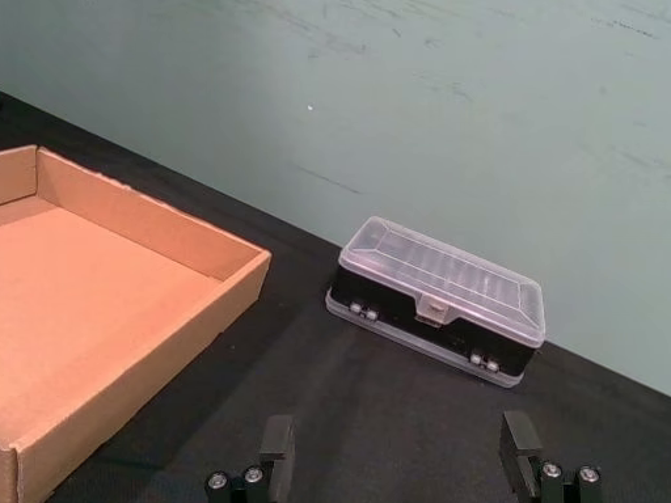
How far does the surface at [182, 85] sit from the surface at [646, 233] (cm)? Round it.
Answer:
69 cm
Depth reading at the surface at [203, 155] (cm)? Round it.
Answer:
83 cm
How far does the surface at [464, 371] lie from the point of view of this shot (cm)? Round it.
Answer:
38 cm
